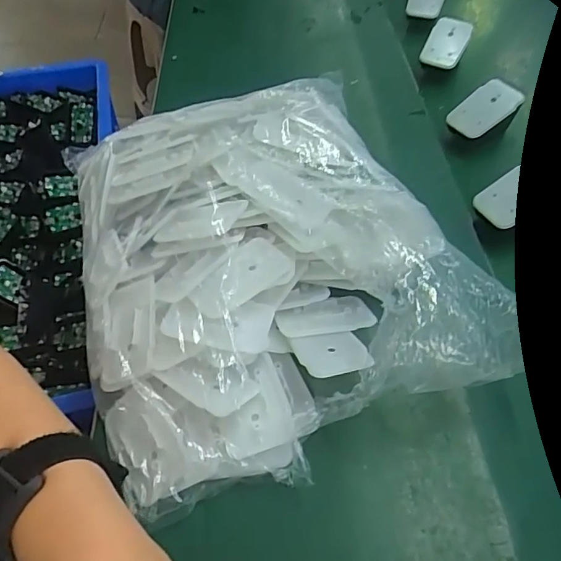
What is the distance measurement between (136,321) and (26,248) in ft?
1.209

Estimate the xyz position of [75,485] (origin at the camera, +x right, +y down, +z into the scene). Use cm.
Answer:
(-9.7, 9.7, 23.1)

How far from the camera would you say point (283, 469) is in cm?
29.1

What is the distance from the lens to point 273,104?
16.28 inches

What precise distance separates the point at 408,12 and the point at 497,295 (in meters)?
0.461

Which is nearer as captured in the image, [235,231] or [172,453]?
[172,453]

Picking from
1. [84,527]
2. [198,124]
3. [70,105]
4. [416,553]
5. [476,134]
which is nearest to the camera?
[84,527]

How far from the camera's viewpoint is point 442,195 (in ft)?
1.664

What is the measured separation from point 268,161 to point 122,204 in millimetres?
120

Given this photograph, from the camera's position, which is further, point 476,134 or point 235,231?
point 476,134

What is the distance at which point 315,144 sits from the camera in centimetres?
37.9

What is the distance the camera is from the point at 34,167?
63.9cm

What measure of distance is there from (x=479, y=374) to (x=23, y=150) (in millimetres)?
628

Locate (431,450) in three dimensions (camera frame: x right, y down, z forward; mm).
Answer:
(92, 104, 299)

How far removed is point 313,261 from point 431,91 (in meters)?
0.301

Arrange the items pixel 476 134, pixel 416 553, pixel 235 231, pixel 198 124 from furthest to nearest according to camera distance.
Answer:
pixel 476 134 → pixel 198 124 → pixel 235 231 → pixel 416 553

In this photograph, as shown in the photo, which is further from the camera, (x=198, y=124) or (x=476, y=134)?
(x=476, y=134)

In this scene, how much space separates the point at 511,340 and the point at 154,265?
0.237 m

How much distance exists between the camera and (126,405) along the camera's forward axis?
311mm

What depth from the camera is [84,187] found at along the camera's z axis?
1.359 ft

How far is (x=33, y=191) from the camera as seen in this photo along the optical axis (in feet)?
2.080

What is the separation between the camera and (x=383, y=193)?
14.15 inches

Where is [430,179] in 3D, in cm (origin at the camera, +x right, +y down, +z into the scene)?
(15.4, -10.4, 50.5)
